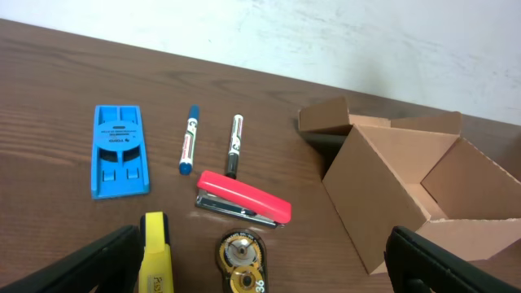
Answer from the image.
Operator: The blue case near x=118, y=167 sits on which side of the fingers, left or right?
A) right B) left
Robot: B)
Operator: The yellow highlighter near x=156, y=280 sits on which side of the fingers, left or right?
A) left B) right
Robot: A)
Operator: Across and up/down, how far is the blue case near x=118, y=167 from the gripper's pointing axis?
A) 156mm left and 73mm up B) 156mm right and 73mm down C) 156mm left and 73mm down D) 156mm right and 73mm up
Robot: C)
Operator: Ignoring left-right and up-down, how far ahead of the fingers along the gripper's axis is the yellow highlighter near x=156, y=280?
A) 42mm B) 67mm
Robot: B)
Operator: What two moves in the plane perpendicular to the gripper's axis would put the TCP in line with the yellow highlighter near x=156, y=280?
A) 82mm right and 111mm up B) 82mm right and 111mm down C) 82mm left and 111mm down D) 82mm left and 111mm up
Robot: C)
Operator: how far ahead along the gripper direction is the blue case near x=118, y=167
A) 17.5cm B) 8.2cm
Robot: A)
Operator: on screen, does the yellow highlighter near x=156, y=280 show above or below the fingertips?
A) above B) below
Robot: B)
